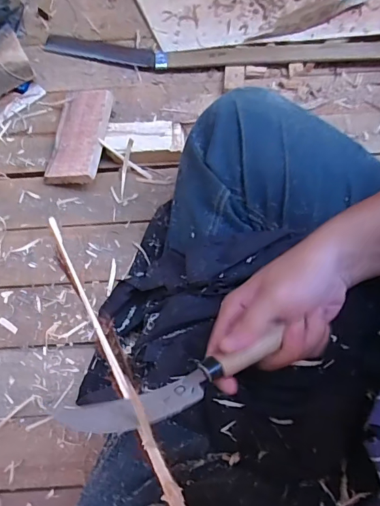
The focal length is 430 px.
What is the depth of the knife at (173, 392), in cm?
30.2
